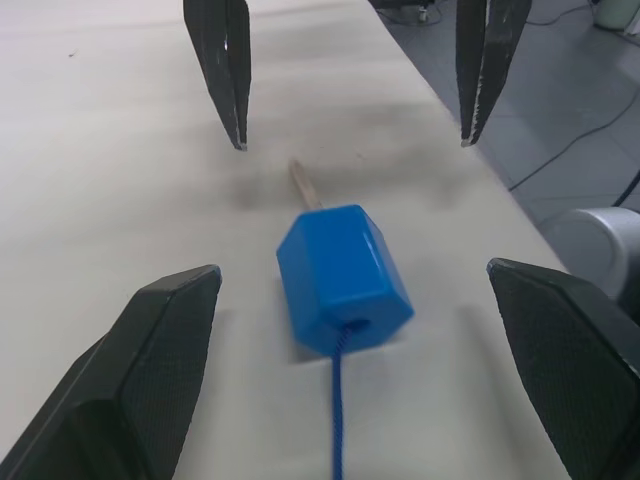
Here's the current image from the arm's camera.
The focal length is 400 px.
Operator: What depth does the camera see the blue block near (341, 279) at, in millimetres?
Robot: Roughly 94mm from the viewpoint.
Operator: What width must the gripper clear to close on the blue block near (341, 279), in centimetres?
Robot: About 3.0cm across.
